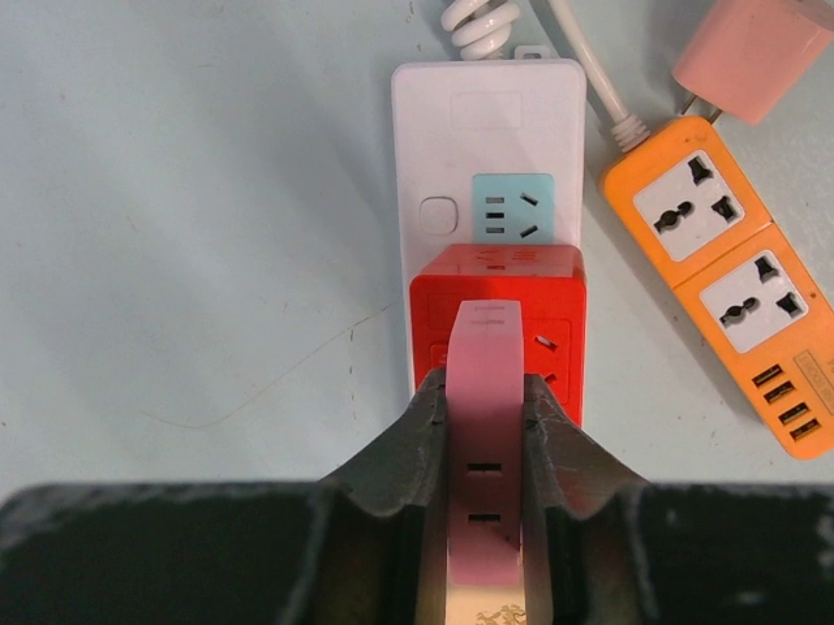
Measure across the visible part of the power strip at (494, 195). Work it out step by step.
True size ~ 7.7 cm
Opposite edges: (399, 201), (581, 191)
Apparent size = sqrt((581 - 399)**2 + (201 - 191)**2) = 182 px
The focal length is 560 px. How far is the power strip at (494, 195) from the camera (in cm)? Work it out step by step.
Depth = focal length * true size / apparent size = 560 * 7.7 / 182 = 23.7 cm
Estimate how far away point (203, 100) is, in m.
0.265
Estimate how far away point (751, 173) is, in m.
0.248
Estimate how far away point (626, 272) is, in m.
0.267
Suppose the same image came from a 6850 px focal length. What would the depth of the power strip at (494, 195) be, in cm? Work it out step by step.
Depth = focal length * true size / apparent size = 6850 * 7.7 / 182 = 289.8 cm
